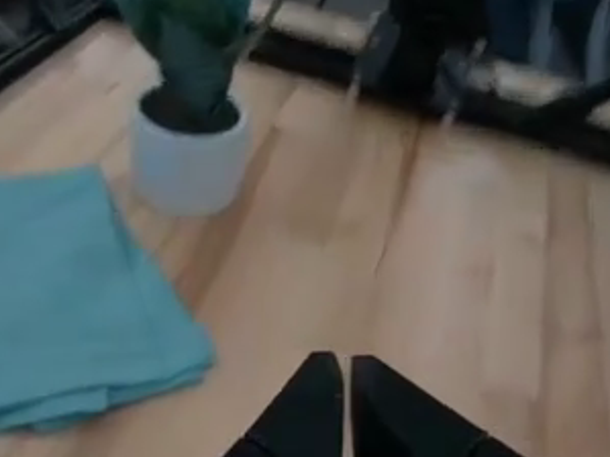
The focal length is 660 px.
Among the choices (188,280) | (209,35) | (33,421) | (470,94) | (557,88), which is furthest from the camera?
(557,88)

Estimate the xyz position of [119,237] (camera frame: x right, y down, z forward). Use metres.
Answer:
(-0.138, 0.007, 0.488)

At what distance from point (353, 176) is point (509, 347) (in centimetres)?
22.1

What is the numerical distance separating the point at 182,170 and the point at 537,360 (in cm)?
30.4

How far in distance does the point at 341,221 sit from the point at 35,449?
31.0 centimetres

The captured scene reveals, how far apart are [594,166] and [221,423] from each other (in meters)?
0.530

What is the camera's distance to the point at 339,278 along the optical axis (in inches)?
20.38

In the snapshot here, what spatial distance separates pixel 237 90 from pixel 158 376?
1.278 feet

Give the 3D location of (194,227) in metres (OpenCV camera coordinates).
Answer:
(-0.089, 0.000, 0.533)

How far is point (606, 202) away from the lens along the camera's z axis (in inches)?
26.69

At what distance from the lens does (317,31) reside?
846 millimetres

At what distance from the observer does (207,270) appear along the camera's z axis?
499mm

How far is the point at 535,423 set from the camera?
444 mm

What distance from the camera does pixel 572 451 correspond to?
43.1 cm

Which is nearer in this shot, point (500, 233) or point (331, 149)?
point (500, 233)

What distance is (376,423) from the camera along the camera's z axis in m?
0.085

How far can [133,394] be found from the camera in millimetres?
396

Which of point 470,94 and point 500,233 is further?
point 470,94

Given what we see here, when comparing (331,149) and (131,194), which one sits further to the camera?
(331,149)

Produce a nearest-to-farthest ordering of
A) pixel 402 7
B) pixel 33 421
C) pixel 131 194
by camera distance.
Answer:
pixel 33 421, pixel 131 194, pixel 402 7

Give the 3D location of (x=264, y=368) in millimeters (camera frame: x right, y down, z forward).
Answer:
(-27, 94, 436)

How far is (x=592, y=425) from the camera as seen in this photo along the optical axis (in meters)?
0.452

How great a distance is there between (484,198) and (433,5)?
20.7 cm
